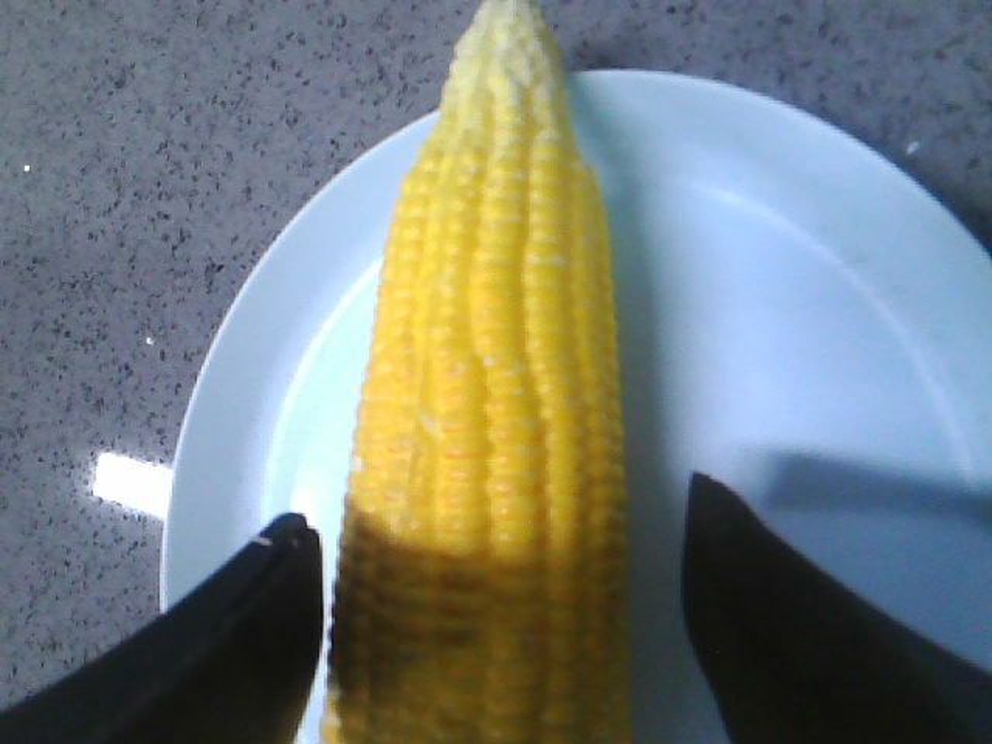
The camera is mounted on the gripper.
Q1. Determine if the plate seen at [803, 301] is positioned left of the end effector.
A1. No

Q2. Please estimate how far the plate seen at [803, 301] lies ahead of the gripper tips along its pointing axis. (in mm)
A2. 33 mm

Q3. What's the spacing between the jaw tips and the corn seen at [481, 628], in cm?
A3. 1.2 cm

